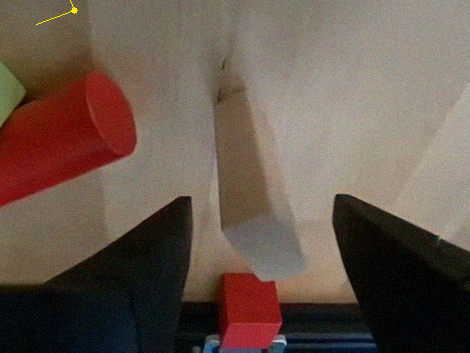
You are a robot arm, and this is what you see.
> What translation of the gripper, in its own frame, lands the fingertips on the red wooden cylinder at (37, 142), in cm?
Left 6.8 cm / up 2.2 cm / forward 0.6 cm
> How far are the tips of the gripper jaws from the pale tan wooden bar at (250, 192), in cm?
2.2 cm
